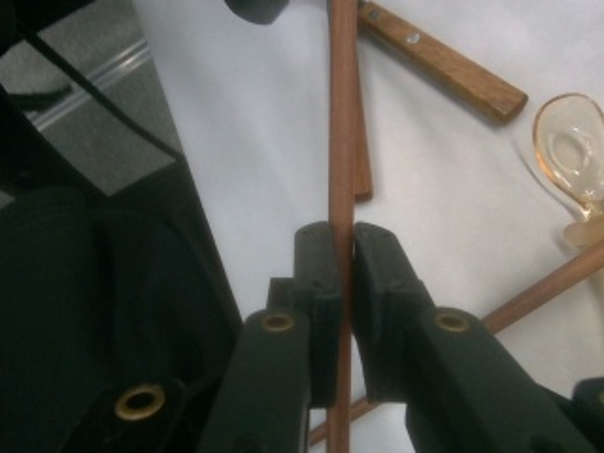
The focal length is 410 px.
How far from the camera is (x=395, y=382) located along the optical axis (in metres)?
0.077

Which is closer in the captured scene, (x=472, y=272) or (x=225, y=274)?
(x=472, y=272)

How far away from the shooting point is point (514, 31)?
19.5cm

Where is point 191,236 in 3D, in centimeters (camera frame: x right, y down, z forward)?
(-7.5, 0.7, 28.1)

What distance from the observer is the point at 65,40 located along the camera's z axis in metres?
1.304

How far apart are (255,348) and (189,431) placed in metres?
0.014

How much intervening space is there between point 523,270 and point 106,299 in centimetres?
21.7

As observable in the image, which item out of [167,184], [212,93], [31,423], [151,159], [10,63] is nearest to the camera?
[31,423]

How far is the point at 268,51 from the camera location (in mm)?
235

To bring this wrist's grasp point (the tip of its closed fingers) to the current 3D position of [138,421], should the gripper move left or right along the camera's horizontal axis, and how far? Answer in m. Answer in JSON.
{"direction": "left", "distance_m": 0.032}

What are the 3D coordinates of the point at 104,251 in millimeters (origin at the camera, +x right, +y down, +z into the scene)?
(-126, 16, 263)

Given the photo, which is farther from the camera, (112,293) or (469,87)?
(112,293)

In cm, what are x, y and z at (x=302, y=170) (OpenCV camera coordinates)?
(0.1, -2.8, 20.5)

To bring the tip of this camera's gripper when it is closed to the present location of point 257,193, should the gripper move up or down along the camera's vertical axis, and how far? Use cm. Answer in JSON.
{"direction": "up", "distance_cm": 2.3}

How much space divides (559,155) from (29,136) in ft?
1.301

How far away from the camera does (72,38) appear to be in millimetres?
1296

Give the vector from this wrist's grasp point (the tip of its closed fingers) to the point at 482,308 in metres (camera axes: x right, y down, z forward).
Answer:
(0.062, 0.026, 0.050)

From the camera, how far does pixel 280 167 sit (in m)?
0.210

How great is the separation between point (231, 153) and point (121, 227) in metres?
0.120

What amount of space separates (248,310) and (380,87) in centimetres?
12.8

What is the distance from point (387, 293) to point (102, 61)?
1398 millimetres

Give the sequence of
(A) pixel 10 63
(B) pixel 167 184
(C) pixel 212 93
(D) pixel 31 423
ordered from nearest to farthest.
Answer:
1. (D) pixel 31 423
2. (C) pixel 212 93
3. (B) pixel 167 184
4. (A) pixel 10 63

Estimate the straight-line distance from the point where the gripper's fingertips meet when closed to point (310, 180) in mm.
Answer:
95

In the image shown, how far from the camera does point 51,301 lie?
21.9cm

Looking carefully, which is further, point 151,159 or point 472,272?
point 151,159

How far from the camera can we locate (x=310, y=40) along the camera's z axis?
22.9 centimetres

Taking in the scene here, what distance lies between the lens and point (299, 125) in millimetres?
214
